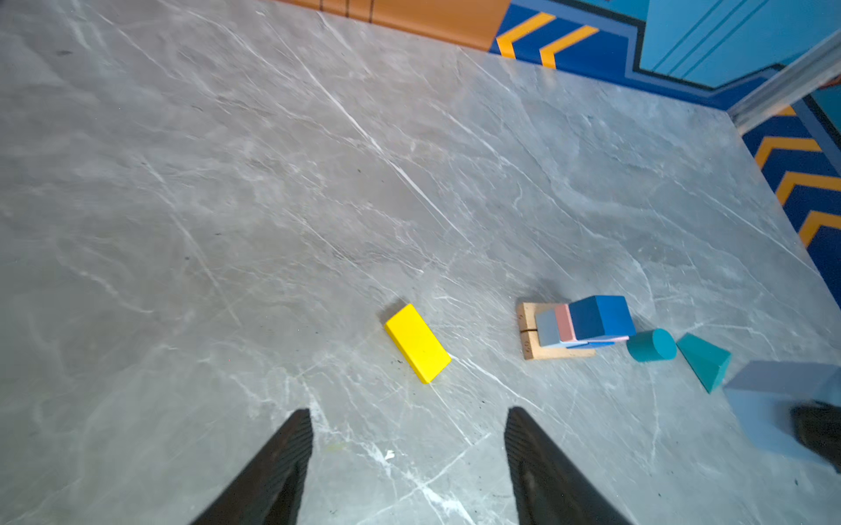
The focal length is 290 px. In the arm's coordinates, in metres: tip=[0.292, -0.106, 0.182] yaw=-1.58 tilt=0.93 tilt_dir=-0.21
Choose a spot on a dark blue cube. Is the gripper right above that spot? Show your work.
Dark blue cube: pixel (600, 316)
Spot straight below the gripper: (355, 414)
Error right in the picture ≈ 0.174 m
Error up in the picture ≈ 0.062 m
Picture right, in the arm's axes = (cos(yaw), sin(yaw)) = (cos(-1.58), sin(-1.58)) = (-0.009, -1.000)
Picture up, in the arm's axes = (-sin(yaw), cos(yaw)) = (1.000, -0.009)
Move = error right * picture right + error up * picture up = 0.174 * (-0.009, -1.000) + 0.062 * (1.000, -0.009) = (0.060, -0.175) m
Goal = tip + move = (0.292, -0.106) + (0.060, -0.175) = (0.352, -0.281) m
Length of the move = sqrt(0.060^2 + (-0.175)^2) = 0.185 m
Lined up (within 0.02 m)? 0.185 >= 0.02, so no
